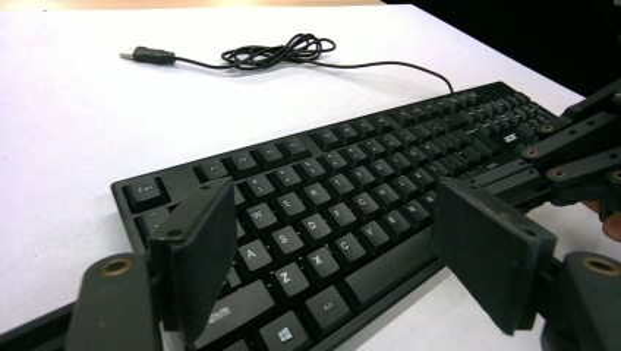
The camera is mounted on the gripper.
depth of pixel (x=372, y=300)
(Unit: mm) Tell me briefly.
The depth of pixel (x=372, y=300) is 157mm.

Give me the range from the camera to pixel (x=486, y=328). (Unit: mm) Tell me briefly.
Along the camera's viewing axis, pixel (x=486, y=328) is 177mm out.

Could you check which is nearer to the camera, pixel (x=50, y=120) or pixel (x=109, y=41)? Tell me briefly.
Of pixel (x=50, y=120) and pixel (x=109, y=41), nearest the camera position is pixel (x=50, y=120).

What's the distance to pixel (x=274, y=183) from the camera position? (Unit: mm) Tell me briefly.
The distance between the lens and pixel (x=274, y=183) is 194mm.

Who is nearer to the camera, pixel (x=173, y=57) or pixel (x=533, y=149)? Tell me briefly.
Comparing how far pixel (x=173, y=57) and pixel (x=533, y=149) are from the camera, the nearer is pixel (x=533, y=149).

